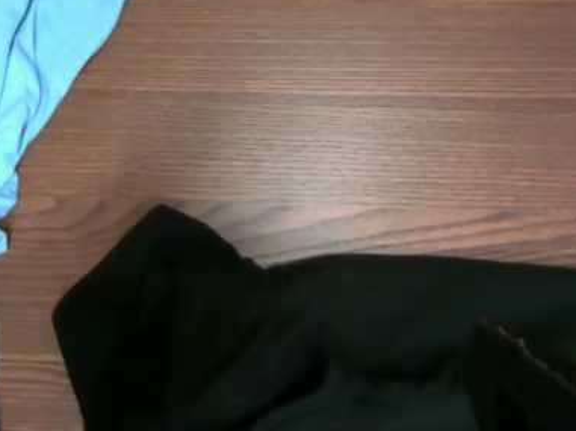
Operator: what's the in-plane offset to the cloth at pixel (312, 345) from the tool tip's line
Measure in inches. Use signs: + is right and down.
Robot: [2.4, 8.8]
Operator: Robot self-check: advance 6 inches in gripper direction; still short of the cloth at pixel (312, 345)?
Robot: Yep
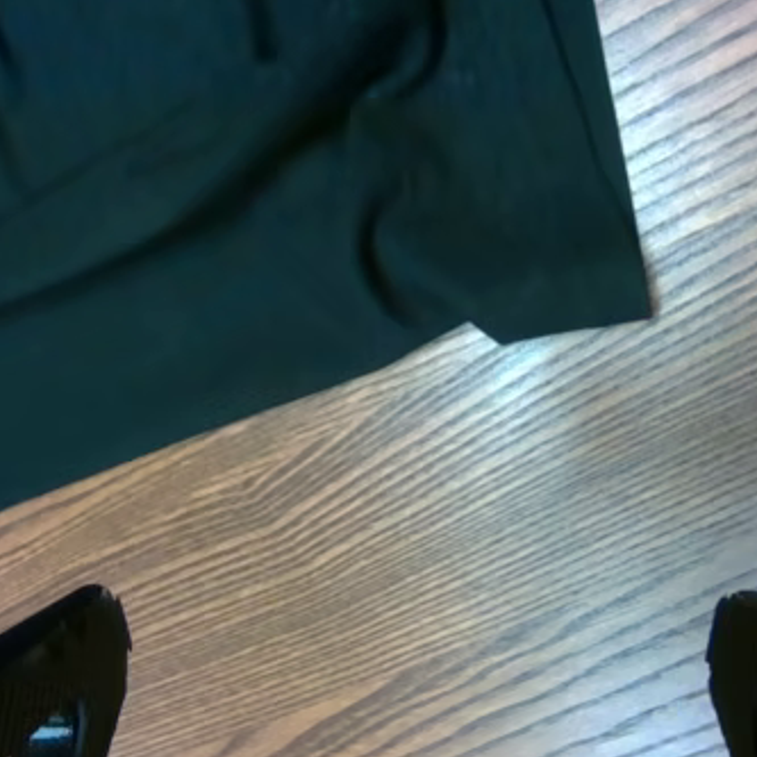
Operator: what's the in-plane offset to the cloth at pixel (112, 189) from the tool tip's line
Measure in inches. Positive means right and down.
Robot: [-4.7, -0.5]
Operator: Robot self-check: advance 6 inches in gripper direction; still short of the cloth?
Robot: Yep
